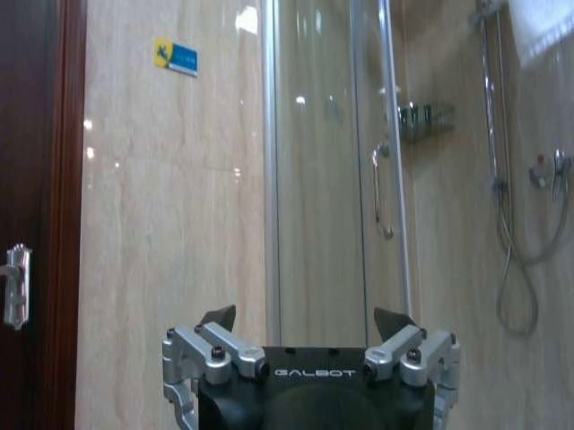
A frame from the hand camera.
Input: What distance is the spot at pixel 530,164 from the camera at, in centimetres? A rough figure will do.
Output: 109 centimetres
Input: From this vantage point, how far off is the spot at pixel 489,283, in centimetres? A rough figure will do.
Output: 119 centimetres
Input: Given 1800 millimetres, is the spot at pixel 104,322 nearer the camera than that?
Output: yes
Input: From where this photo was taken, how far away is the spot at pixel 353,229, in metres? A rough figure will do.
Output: 0.70 metres
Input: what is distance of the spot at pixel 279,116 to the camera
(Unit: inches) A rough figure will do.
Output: 40 inches
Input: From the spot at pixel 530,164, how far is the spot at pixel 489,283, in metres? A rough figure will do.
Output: 0.38 metres
